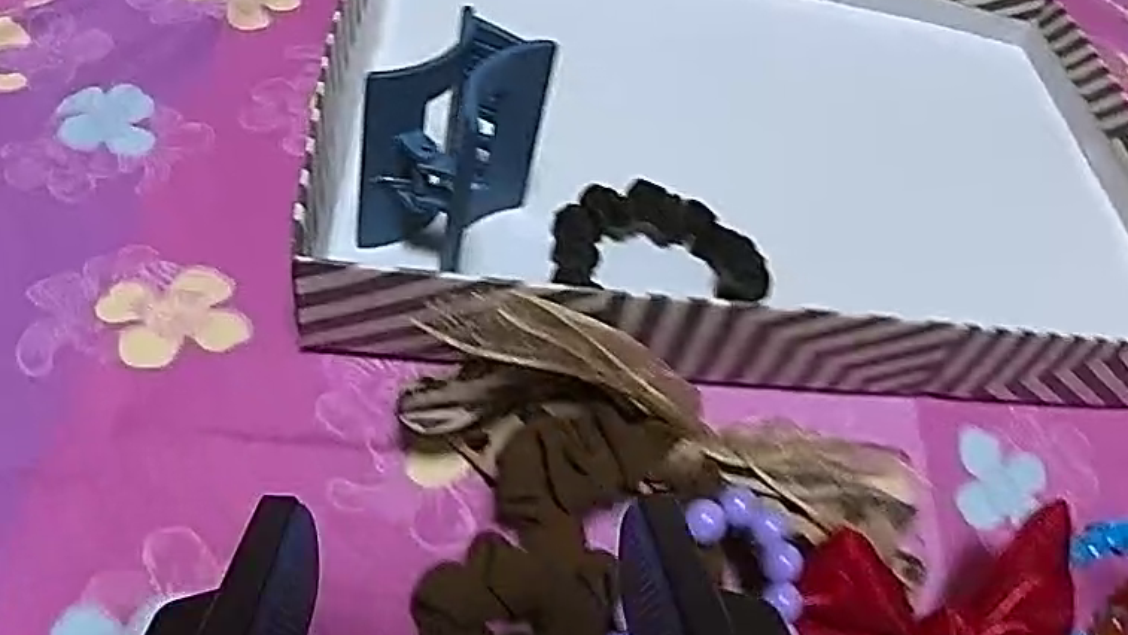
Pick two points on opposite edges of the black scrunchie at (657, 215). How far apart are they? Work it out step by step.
Actual size ≈ 6.2 cm
Opposite edges: (553, 227), (757, 247)
Size in pixels = √((757 - 553)² + (247 - 227)²) = 205 px
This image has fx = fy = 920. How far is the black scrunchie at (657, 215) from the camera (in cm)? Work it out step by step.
Distance from the camera = focal length · actual size / size in pixels = 920 · 6.2 / 205 = 27.8 cm
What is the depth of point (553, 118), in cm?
31.7
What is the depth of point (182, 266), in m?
0.263
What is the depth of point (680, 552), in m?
0.104
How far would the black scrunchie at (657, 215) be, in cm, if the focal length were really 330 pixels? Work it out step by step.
Distance from the camera = focal length · actual size / size in pixels = 330 · 6.2 / 205 = 10.0 cm
